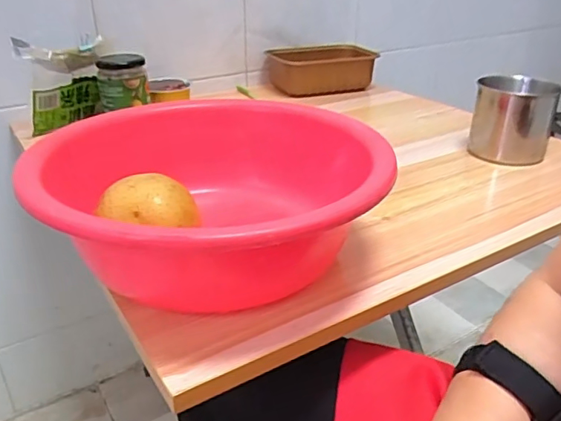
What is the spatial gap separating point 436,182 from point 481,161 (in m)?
0.10

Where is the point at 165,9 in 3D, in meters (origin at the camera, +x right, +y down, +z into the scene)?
(-0.262, -0.457, 1.166)

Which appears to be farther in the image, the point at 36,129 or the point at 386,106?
the point at 386,106

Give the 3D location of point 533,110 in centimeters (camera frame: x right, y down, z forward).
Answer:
(28.9, -11.4, 59.3)

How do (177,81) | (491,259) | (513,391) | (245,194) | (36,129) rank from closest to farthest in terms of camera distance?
(513,391) → (491,259) → (245,194) → (36,129) → (177,81)

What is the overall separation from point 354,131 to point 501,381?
0.23 meters

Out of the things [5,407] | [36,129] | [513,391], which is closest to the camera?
[513,391]

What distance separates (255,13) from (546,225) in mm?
643

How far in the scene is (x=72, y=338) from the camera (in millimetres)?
967

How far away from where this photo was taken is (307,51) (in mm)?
926

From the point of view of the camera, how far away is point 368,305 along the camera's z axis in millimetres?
373

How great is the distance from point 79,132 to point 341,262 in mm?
246

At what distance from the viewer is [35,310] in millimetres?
898

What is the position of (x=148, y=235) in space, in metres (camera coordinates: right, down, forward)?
(-0.073, 0.014, 0.282)

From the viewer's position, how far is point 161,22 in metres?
1.22

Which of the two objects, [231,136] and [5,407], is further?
[5,407]

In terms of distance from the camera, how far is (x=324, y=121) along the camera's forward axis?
480 millimetres

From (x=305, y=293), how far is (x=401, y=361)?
9.9 centimetres

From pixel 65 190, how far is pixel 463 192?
1.293 feet

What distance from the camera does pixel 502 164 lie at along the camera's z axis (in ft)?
2.05

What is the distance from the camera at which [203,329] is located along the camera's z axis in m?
0.35

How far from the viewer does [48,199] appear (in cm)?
31.2
